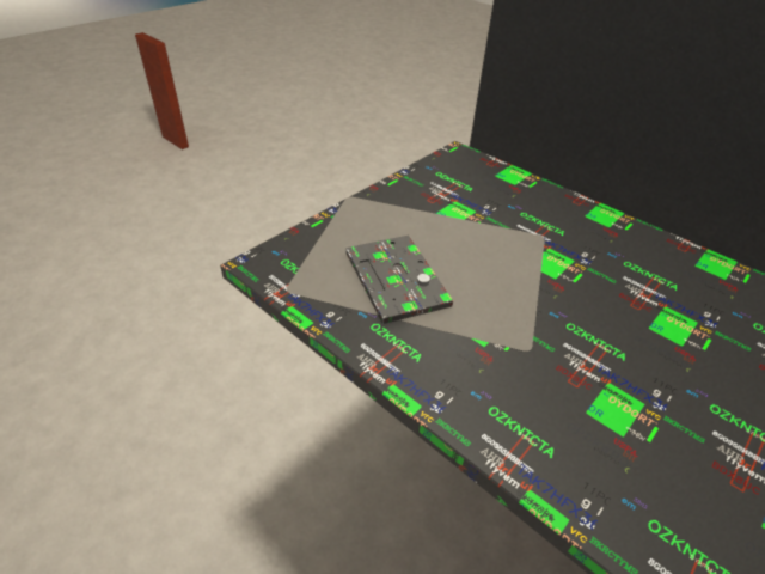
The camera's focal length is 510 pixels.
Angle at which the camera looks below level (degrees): 43
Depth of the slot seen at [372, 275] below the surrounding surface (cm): 0.4
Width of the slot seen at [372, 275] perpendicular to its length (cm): 1.5
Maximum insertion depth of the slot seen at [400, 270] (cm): 0.3
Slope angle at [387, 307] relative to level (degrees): 0
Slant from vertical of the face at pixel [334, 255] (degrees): 90
